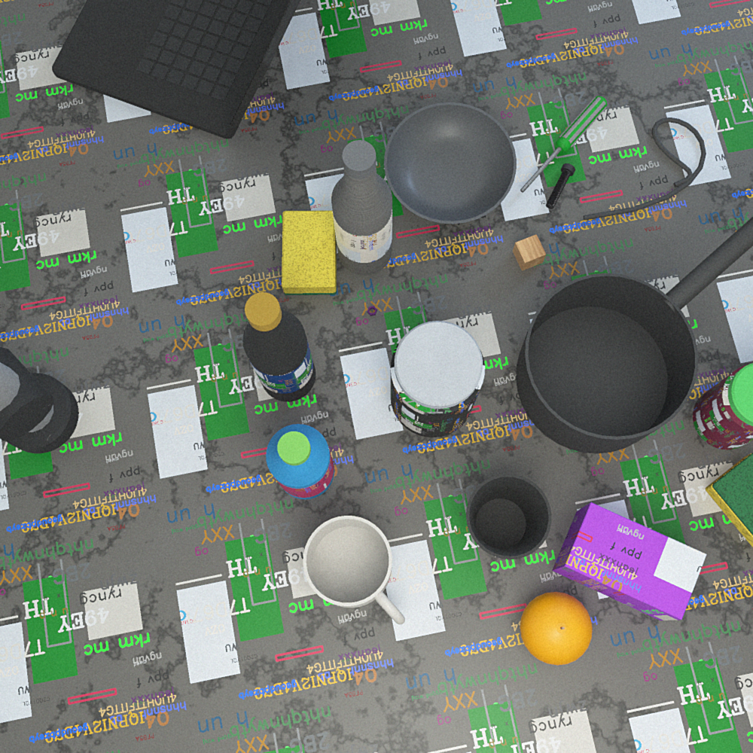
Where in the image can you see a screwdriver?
(573, 132)

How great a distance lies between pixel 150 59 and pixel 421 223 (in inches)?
14.63

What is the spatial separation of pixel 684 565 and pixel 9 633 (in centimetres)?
67.5

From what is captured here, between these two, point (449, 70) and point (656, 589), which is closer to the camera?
point (656, 589)

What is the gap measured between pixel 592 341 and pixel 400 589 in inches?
13.21

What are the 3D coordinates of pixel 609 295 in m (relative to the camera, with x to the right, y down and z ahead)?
(0.246, -0.085, 1.059)

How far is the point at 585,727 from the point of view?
994 millimetres

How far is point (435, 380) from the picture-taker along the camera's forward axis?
0.932 meters

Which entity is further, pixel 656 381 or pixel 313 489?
pixel 656 381

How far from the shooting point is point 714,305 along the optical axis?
1099 millimetres

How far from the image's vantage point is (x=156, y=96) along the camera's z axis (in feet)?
3.790

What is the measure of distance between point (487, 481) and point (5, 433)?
46.4 cm

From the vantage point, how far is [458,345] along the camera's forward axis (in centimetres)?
94.0

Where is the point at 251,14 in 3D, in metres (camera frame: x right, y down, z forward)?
(-0.146, -0.425, 1.179)

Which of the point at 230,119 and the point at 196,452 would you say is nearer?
the point at 196,452

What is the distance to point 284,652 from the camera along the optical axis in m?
1.015

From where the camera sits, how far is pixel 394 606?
960mm

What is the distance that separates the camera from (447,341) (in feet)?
3.086

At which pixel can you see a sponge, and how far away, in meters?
(309,253), 1.088 meters
